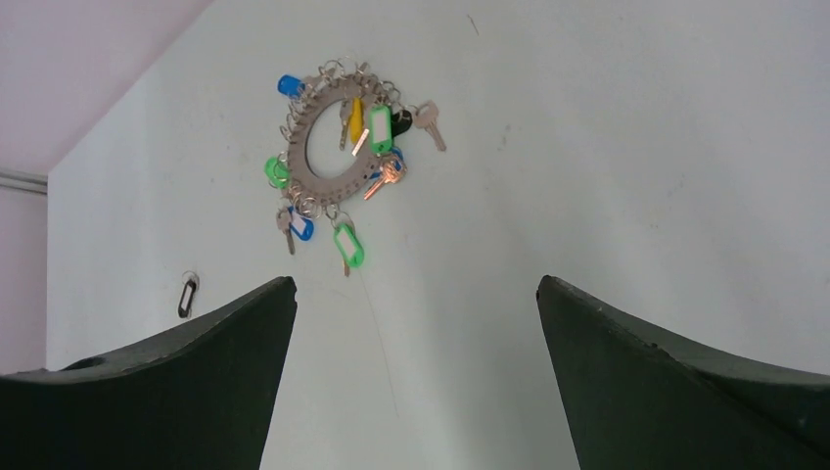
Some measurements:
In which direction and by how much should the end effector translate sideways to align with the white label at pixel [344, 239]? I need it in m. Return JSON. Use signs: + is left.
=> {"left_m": 0.072}
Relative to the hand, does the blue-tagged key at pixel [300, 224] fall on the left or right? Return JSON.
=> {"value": "left"}
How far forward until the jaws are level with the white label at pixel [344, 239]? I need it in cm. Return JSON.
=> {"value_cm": 17.4}
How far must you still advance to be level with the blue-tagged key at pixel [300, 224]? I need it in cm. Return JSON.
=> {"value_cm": 20.7}
